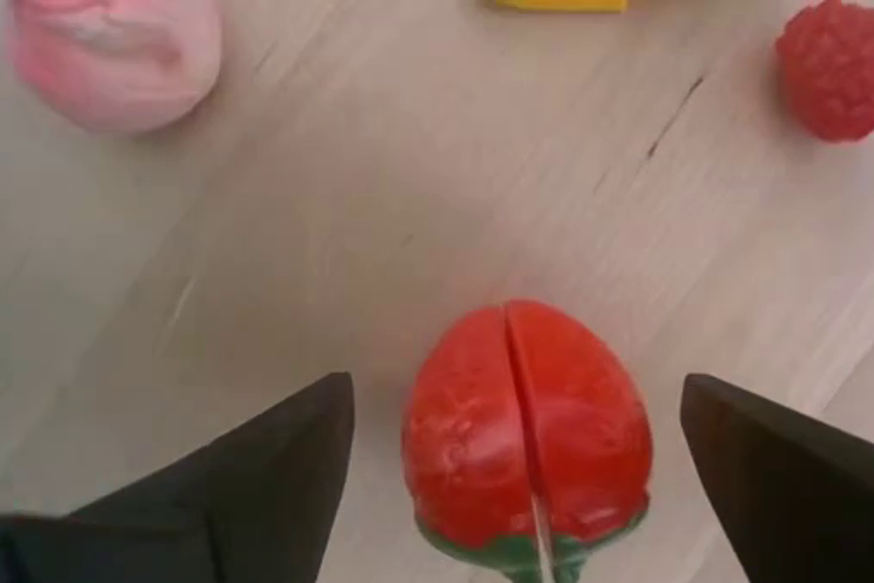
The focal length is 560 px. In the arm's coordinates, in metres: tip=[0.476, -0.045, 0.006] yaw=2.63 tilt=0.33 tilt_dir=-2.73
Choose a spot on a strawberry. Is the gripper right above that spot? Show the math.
Strawberry: at (526, 442)
Going straight down, the gripper lands at: (506, 399)
Gap right in the picture ≈ -0.004 m
Gap up in the picture ≈ 0.000 m
Picture right, in the arm's axes = (cos(yaw), sin(yaw)) = (cos(2.63), sin(2.63)) = (-0.872, 0.490)
Picture up, in the arm's axes = (-sin(yaw), cos(yaw)) = (-0.490, -0.872)
Move = gap right * picture right + gap up * picture up = -0.004 * (-0.872, 0.490) + 0.000 * (-0.490, -0.872) = (0.003, -0.002) m
New position = tip + move = (0.476, -0.045) + (0.003, -0.002) = (0.479, -0.047) m
Length of the move = sqrt(0.003^2 + (-0.002)^2) = 0.004 m
Lined up (within 0.02 m)? 0.004 < 0.02, so yes
